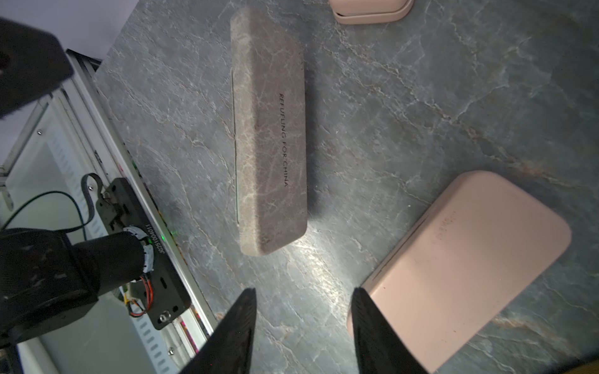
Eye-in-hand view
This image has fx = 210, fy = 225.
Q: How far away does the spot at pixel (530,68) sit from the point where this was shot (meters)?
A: 0.15 m.
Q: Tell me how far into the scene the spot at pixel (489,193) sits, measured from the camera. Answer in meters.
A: 0.14 m.
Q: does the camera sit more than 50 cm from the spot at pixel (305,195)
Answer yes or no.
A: No.
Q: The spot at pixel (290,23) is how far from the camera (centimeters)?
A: 21 cm.
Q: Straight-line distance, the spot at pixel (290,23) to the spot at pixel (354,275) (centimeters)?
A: 24 cm.
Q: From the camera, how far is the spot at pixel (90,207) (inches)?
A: 12 in.
